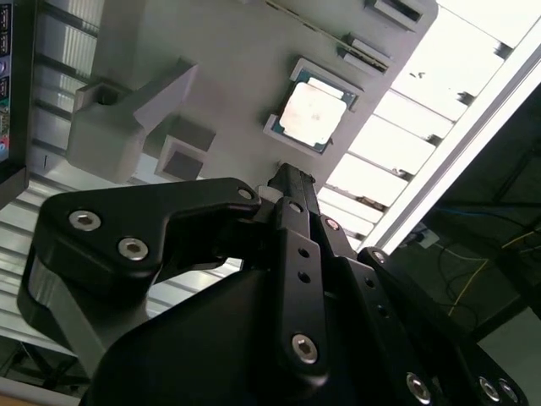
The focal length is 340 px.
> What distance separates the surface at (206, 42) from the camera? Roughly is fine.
About 25 centimeters
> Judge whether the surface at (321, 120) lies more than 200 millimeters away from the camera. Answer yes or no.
Yes
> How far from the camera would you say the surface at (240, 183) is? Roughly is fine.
About 12 centimeters
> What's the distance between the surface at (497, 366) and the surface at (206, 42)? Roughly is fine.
About 26 centimeters
